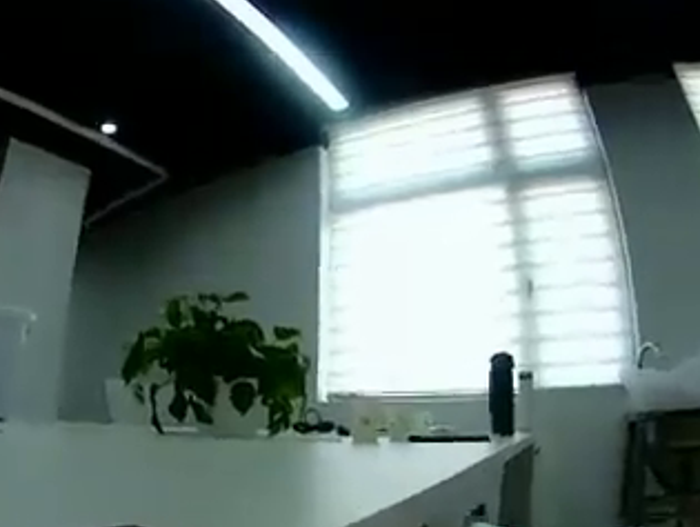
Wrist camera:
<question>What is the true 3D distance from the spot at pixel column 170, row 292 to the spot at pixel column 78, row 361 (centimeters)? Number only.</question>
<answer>136.0</answer>
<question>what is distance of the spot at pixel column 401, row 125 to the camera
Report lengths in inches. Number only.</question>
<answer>120.6</answer>
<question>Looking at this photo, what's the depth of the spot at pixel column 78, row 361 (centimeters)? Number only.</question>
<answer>387.5</answer>
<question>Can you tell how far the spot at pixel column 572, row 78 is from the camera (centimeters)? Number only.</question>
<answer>255.2</answer>
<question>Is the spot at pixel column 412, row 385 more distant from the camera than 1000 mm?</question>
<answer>Yes.</answer>
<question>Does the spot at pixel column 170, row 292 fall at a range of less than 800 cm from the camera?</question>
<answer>Yes.</answer>
